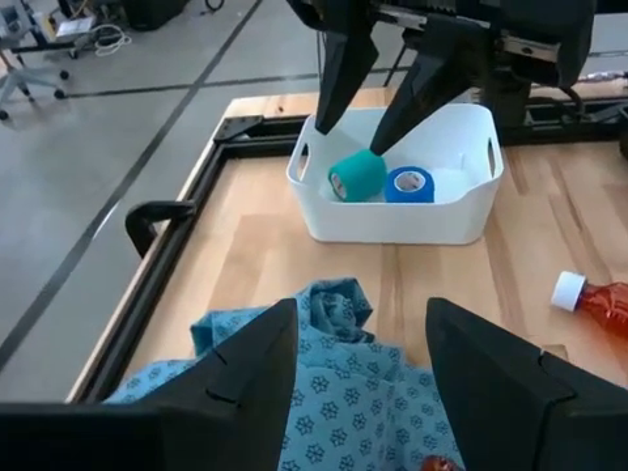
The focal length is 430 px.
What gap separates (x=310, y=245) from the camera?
1.446 ft

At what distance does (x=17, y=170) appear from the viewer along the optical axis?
2.43 meters

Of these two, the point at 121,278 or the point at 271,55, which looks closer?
the point at 121,278

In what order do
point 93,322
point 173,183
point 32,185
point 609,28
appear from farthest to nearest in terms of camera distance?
point 609,28
point 32,185
point 173,183
point 93,322

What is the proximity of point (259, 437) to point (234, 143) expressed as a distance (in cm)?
54.3

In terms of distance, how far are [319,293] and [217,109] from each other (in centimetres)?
251.5

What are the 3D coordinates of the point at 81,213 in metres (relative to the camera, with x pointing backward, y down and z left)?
(-2.035, -0.103, 1.104)

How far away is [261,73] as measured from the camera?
287.7 cm

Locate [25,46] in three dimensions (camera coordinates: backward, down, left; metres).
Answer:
(-3.548, -1.564, 2.385)

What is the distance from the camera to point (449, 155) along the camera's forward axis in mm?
481

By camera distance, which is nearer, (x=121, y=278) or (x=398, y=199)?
(x=398, y=199)

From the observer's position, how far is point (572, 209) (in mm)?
421

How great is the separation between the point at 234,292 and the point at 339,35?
25.4cm

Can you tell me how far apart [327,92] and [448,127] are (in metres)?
0.26

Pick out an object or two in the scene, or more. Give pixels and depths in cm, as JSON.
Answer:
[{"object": "teal roll", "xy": [356, 175], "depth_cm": 44.3}, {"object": "small white tub", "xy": [394, 224], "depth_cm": 40.0}]

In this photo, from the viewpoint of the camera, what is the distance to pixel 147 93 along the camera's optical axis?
2.92 metres

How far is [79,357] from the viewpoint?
144.2 cm

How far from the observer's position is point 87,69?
11.211 ft
